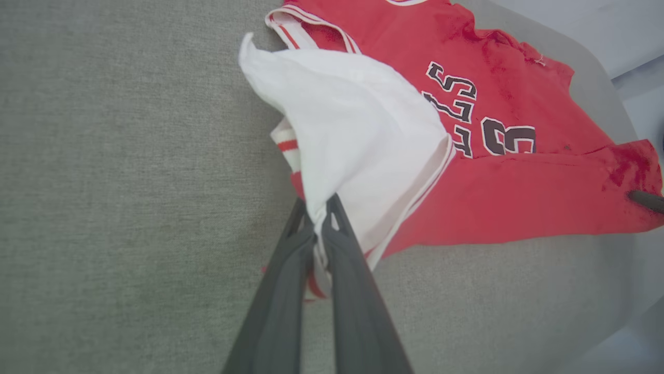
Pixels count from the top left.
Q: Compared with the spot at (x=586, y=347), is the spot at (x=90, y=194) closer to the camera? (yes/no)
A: Yes
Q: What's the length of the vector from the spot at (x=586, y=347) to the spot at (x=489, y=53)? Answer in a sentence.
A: From the spot at (x=586, y=347) to the spot at (x=489, y=53) it is 13.5 inches.
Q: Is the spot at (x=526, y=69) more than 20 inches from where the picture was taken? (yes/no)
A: No
